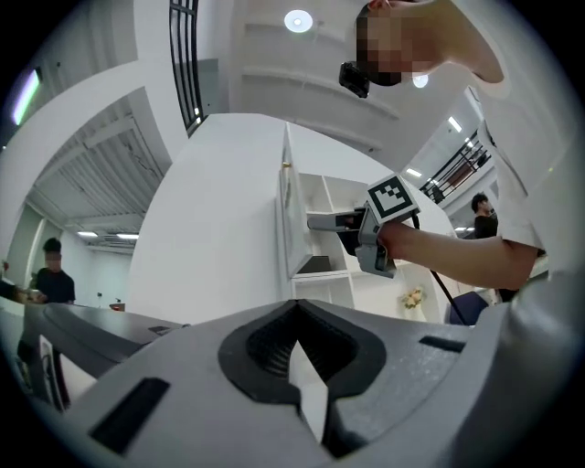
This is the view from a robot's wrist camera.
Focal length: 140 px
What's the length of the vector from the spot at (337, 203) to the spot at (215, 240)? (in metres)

About 0.982 metres, straight-line.

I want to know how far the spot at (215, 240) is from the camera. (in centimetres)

Estimated at 79.3 centimetres.

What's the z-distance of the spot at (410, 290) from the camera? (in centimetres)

84.4 centimetres from the camera.

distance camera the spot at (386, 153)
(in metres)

I'd say 5.136 metres.

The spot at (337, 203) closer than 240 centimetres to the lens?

Yep

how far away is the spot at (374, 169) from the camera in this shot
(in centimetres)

164.2 centimetres, roughly.

